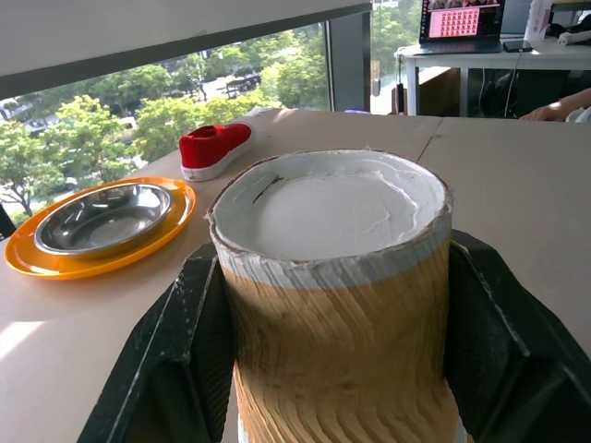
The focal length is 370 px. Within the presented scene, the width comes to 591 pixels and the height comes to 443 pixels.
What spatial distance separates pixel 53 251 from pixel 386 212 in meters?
0.394

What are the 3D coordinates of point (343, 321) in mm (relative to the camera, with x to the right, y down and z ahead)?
(8, 18, 63)

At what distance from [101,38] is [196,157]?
11.56 inches

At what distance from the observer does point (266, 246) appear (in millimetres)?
70

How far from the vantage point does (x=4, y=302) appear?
0.333m

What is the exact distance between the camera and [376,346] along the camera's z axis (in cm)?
6.6

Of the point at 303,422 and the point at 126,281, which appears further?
the point at 126,281

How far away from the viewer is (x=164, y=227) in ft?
1.307

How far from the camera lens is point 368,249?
0.064 m

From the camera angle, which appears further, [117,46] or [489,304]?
[117,46]

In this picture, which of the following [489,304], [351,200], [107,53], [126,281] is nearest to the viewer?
[489,304]

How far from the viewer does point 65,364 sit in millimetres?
266

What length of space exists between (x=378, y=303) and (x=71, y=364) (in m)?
0.286

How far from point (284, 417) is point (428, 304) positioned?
38 mm

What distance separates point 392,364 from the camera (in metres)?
0.068

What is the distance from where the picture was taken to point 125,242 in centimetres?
36.8

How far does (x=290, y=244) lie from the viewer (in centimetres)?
7.0

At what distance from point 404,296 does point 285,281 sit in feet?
0.069

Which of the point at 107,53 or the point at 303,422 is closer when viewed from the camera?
the point at 303,422

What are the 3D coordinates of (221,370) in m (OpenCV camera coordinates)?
(-0.015, 0.029, 0.071)

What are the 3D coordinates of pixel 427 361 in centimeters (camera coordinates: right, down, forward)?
(2.6, 2.8, 7.2)

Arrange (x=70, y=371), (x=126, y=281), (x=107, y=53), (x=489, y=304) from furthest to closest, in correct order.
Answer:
1. (x=107, y=53)
2. (x=126, y=281)
3. (x=70, y=371)
4. (x=489, y=304)
